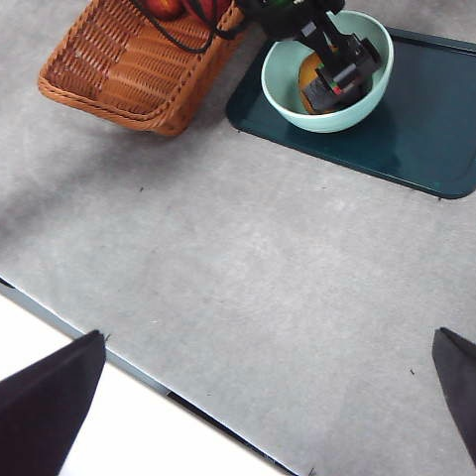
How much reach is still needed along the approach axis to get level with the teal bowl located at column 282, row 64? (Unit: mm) 358 mm
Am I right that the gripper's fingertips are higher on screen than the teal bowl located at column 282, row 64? no
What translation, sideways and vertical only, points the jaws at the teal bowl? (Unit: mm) right by 13 mm, up by 70 mm
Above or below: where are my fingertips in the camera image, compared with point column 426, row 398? above
